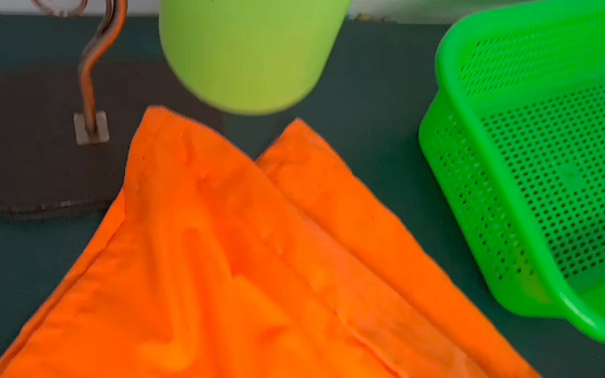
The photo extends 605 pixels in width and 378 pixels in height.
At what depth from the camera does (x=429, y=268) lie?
0.39m

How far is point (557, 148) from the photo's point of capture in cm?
50.9

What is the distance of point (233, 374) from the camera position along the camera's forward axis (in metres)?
0.29

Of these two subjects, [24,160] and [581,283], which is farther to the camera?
[581,283]

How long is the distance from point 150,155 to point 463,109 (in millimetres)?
246

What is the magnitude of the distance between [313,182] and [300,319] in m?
0.12

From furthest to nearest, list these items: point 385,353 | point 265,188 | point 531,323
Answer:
point 531,323
point 265,188
point 385,353

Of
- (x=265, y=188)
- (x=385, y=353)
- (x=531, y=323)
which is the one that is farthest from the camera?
(x=531, y=323)

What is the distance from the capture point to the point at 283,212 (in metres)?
0.34

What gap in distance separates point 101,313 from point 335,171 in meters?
0.23

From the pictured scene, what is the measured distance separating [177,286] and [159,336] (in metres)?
0.04

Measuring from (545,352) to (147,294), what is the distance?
0.35 metres

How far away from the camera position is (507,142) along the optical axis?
1.613ft

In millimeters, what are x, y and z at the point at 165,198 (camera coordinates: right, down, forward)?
(-108, 8, 329)

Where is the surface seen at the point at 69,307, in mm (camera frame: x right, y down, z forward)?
(-167, 79, 283)

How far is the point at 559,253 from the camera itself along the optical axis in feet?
1.49

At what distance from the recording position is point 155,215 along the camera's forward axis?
0.32m

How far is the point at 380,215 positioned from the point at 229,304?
0.511 ft

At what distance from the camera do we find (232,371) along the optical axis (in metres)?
0.29

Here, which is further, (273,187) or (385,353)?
(273,187)

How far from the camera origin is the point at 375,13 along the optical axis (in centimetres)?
52.9

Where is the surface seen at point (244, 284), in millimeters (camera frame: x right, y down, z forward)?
(-48, 71, 334)
